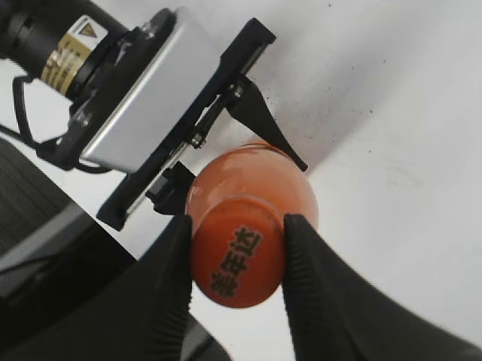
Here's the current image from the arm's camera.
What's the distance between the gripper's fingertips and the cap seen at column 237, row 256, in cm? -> 1.4
